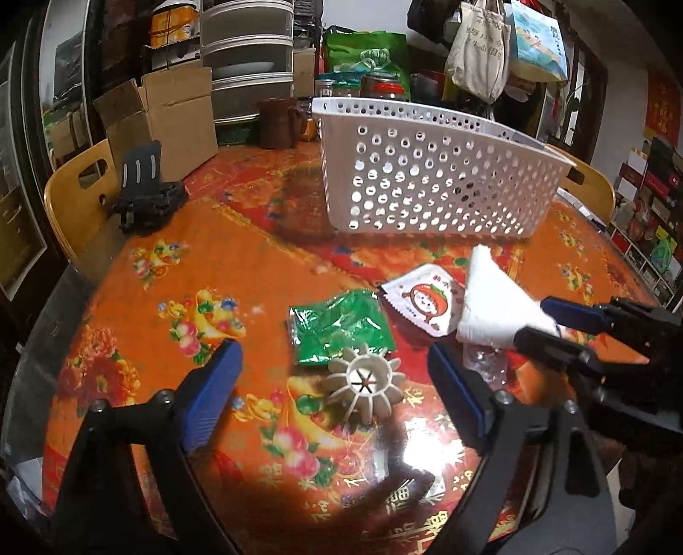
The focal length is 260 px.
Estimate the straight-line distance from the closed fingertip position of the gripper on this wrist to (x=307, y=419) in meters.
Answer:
0.053

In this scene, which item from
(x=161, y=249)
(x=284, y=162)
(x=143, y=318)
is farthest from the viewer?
(x=284, y=162)

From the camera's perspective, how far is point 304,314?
0.174 metres

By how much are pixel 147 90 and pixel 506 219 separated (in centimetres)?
49.7

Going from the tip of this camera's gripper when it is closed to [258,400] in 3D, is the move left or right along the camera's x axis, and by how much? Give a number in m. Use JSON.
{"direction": "left", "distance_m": 0.046}

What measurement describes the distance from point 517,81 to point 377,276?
1091 mm

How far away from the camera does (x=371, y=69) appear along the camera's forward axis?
878 millimetres

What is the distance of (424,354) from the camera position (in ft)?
0.550

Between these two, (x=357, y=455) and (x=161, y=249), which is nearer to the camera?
(x=357, y=455)

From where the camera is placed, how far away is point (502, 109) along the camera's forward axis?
789 millimetres

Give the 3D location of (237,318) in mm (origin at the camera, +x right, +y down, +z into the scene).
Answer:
(-73, 36, 185)

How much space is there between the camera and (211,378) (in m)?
0.081

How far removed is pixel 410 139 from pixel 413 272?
0.360ft

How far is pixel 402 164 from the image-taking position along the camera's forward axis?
19.7 centimetres

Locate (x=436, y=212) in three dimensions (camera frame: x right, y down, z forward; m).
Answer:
(0.098, -0.055, 0.234)

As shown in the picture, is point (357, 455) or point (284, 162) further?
point (284, 162)

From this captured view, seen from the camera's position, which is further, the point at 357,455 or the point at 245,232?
the point at 245,232

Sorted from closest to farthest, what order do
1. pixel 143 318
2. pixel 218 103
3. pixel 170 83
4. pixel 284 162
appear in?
pixel 143 318 → pixel 170 83 → pixel 284 162 → pixel 218 103

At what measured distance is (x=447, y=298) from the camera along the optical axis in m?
0.190

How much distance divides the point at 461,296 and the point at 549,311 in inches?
2.94

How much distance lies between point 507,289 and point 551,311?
0.043 meters

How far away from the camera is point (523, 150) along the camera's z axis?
179 mm

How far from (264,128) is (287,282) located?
420 millimetres

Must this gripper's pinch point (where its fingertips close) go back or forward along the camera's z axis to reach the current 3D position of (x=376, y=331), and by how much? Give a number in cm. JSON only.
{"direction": "forward", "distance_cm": 3.6}

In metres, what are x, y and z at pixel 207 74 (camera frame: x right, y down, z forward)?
(-0.251, -0.386, 0.365)

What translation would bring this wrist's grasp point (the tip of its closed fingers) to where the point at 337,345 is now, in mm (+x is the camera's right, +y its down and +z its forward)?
(2, 11, 27)

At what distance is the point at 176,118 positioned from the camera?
1.057 feet
